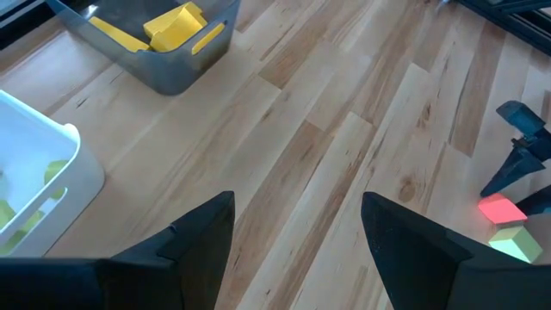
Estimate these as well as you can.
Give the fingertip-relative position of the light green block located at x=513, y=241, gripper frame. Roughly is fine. 25 centimetres to the right, 14 centimetres down and 16 centimetres forward from the fingertips.
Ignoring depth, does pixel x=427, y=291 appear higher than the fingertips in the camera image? No.
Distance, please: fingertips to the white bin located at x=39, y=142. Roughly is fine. Around 29 centimetres to the white bin.
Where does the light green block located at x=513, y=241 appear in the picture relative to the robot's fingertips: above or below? In the picture, the light green block located at x=513, y=241 is below the robot's fingertips.
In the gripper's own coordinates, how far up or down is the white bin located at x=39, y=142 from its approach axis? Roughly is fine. For the arm to point straight at the white bin located at x=39, y=142, its up/down shift in the end effector's frame is 2 centimetres down.
